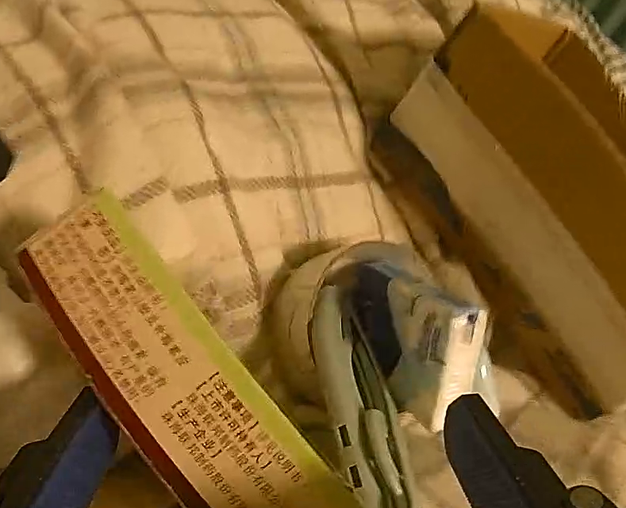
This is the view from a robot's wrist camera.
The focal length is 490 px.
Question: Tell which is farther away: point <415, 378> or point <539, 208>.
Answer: point <539, 208>

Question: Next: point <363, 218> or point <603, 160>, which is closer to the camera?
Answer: point <603, 160>

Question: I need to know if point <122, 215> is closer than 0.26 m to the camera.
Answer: yep

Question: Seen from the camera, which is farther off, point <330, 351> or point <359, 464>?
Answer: point <330, 351>

